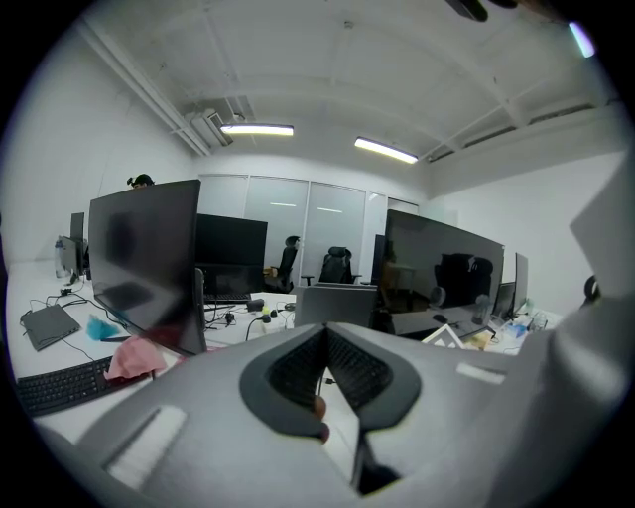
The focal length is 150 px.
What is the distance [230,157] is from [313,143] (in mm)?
1720

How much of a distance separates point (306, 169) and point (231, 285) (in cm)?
273.4

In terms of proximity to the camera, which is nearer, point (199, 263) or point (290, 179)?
point (199, 263)

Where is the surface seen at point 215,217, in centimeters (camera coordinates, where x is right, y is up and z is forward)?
(-48.4, 16.0, 59.9)

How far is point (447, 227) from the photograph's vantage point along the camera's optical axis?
31.6 centimetres

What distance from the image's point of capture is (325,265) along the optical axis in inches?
97.39

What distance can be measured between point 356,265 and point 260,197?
7.512 ft

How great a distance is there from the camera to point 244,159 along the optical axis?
253.3cm

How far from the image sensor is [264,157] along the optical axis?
2.59 m

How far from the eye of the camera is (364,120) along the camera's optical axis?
232.2 centimetres

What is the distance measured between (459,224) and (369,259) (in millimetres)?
1978

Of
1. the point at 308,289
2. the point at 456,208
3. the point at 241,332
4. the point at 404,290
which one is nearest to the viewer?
the point at 404,290

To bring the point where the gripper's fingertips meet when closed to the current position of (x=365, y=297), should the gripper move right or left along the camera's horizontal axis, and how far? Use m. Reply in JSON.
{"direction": "right", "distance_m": 0.127}

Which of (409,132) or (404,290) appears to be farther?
(409,132)

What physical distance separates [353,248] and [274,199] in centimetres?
179.8

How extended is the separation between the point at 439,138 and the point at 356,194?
2084 mm

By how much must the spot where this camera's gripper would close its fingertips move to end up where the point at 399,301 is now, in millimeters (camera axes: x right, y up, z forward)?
(168, -57, 196)

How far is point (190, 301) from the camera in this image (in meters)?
0.22

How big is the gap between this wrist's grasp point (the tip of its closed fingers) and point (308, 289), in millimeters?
321

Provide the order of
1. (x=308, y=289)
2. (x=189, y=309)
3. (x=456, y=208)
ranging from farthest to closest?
1. (x=456, y=208)
2. (x=308, y=289)
3. (x=189, y=309)

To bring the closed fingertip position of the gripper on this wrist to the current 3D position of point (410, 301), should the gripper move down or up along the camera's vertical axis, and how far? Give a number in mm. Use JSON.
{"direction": "down", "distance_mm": 61}

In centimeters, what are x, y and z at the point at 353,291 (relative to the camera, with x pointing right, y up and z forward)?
(9.7, -11.5, 43.0)

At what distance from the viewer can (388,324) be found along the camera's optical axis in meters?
0.31

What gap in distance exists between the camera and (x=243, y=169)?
2.55 metres

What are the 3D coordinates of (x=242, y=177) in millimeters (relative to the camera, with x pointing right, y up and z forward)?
(-1531, 1475, 2555)

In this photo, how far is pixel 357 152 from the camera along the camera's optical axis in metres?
2.82

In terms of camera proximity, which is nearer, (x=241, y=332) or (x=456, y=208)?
(x=241, y=332)
